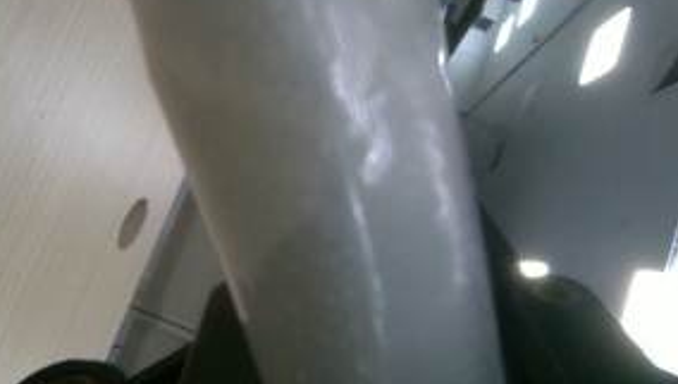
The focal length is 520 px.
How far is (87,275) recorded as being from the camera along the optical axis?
0.431 m

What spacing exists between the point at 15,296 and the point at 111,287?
0.577ft

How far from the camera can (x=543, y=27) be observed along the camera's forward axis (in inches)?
152.64

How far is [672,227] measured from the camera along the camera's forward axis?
121.92 inches

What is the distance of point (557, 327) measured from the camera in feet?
0.230

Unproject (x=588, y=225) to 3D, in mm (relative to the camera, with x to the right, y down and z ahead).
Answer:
(1686, 225, 3564)

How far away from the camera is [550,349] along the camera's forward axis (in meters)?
0.067

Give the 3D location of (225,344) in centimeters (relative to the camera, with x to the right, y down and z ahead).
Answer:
(-1.5, 2.0, 7.0)

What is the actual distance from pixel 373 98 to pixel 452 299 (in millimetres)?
27

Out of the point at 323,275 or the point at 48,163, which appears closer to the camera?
the point at 323,275

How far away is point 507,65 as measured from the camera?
3937 millimetres

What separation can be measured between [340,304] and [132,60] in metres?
0.346

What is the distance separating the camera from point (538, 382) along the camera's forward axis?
0.064 metres

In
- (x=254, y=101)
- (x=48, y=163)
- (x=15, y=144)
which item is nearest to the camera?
(x=254, y=101)

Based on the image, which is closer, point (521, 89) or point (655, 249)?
point (655, 249)

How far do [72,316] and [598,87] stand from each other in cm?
405.8

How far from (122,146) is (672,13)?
13.147 feet

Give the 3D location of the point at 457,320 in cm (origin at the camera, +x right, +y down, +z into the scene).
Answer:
(1.5, 1.6, 6.6)

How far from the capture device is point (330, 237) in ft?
0.198

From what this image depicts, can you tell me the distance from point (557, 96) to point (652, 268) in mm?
1447

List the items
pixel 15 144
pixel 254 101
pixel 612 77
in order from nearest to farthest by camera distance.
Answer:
pixel 254 101, pixel 15 144, pixel 612 77

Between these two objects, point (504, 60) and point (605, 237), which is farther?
point (504, 60)

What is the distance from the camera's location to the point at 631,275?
321.9 centimetres
